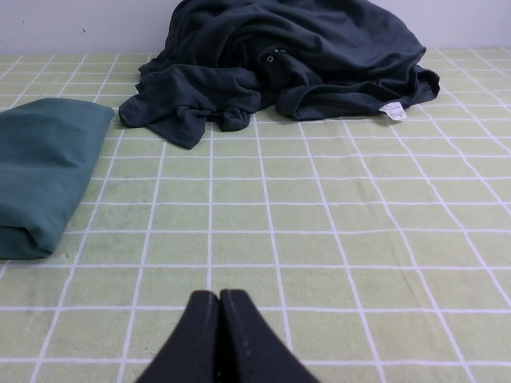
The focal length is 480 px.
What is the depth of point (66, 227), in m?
0.383
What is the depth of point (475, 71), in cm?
62.6
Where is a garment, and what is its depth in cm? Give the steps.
Pixel: (278, 64)
Opposite edges: (136, 84), (411, 32)
Span in the image = √((411 - 136)² + (84 - 32)²) = 280 px
Real span ≈ 32.0 cm
Depth = focal length × real span / span in the image = 480 × 32.0 / 280 = 54.9 cm
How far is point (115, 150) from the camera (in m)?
0.481
